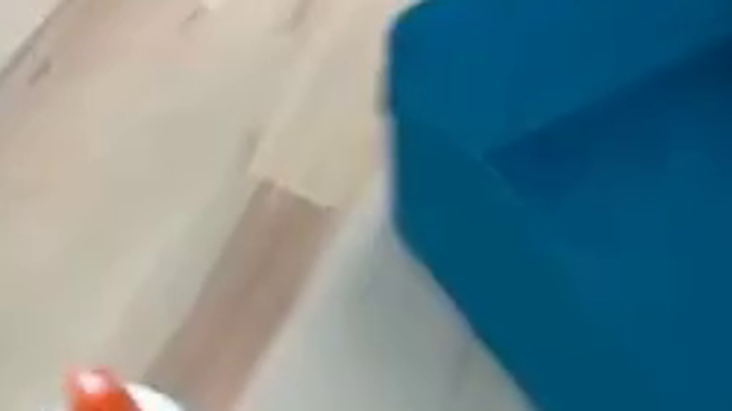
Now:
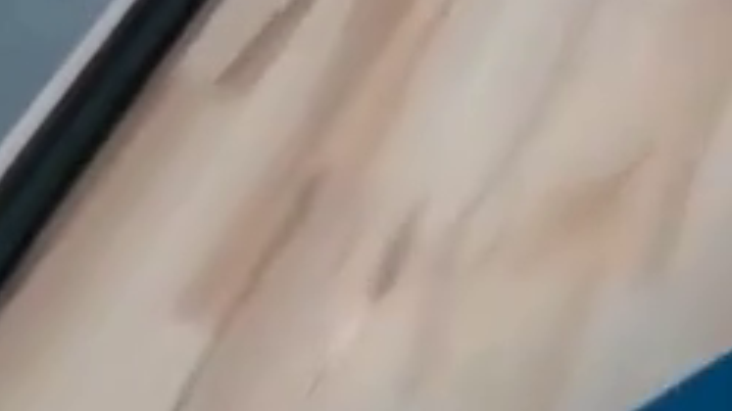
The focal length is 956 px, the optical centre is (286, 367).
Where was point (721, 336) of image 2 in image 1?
hidden
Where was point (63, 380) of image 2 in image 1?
out of view
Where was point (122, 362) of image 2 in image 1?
out of view
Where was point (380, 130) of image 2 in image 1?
out of view
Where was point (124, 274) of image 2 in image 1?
out of view
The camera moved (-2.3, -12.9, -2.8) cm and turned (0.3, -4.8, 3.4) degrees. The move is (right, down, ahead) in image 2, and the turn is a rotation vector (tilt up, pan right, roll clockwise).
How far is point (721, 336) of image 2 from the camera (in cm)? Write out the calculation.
Same point in image 1: hidden, so can't triangulate
Depth by eye ≈ 36.7 cm
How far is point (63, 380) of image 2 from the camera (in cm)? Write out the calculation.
Same point in image 1: out of view, so can't triangulate
Depth by eye ≈ 38.0 cm
